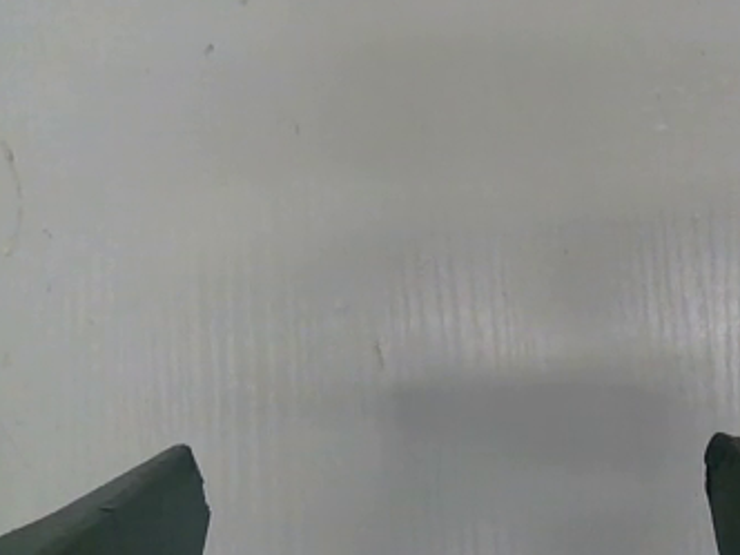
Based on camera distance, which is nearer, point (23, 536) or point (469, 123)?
point (23, 536)

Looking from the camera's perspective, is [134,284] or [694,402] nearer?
[694,402]

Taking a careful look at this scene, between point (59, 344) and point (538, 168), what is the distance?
154 mm

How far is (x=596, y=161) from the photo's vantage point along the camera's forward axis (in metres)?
0.235

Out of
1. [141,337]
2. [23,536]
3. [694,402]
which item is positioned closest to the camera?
[23,536]

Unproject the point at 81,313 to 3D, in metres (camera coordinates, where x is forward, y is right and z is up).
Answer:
(0.273, -0.087, -0.011)

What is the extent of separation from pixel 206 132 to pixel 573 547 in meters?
0.160

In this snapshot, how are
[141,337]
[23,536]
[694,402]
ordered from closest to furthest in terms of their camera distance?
[23,536] < [694,402] < [141,337]

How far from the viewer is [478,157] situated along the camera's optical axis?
0.244 meters

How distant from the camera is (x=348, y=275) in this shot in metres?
0.250

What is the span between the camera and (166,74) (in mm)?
270

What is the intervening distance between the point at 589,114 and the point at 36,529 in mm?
181

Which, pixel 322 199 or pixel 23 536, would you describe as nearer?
pixel 23 536

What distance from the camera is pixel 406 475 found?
9.49 inches

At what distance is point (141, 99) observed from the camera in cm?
27.1

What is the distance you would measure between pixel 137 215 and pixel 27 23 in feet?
0.226

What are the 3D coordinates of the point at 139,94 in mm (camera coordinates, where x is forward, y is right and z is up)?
(272, -68, 54)

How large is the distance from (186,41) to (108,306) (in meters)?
0.082

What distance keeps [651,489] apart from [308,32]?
162 millimetres

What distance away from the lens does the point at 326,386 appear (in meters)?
0.250

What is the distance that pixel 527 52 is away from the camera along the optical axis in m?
0.243

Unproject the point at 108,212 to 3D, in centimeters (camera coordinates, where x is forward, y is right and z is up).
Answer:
(27.2, -7.8, 1.9)

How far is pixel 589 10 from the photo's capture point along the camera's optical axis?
23.9 centimetres
